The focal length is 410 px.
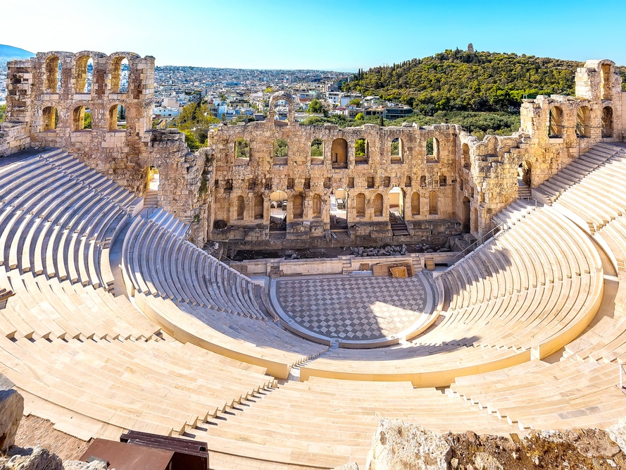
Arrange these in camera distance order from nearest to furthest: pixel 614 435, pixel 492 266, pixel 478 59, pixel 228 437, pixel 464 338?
pixel 614 435 < pixel 228 437 < pixel 464 338 < pixel 492 266 < pixel 478 59

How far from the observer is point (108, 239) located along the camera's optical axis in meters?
13.8

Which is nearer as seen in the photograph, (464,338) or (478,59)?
(464,338)

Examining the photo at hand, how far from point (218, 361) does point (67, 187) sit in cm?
1112

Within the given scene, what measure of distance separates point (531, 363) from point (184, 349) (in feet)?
26.2

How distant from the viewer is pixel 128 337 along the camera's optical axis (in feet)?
29.3

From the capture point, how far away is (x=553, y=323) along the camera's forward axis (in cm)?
1086

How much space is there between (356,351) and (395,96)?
67.3m

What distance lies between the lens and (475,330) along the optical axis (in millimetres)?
12195

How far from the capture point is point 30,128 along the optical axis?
18715 mm

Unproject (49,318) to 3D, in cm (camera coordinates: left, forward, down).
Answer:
(546, 864, 174)

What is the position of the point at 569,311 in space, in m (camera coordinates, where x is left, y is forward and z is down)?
(-7.25, 11.25, 2.17)

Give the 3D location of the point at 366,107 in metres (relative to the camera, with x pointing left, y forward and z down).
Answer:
(-8.73, 65.61, -20.66)

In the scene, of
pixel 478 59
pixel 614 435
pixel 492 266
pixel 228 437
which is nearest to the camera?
pixel 614 435

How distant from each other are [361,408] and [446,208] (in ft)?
59.5

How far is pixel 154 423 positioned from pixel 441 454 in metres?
3.93

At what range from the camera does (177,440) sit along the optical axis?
4586mm

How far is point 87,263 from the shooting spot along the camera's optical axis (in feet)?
39.2

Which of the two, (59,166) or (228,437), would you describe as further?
(59,166)

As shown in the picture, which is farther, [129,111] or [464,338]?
[129,111]

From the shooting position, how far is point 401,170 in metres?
22.5

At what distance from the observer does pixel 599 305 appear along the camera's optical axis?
11.3 meters

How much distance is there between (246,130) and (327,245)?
7443 mm
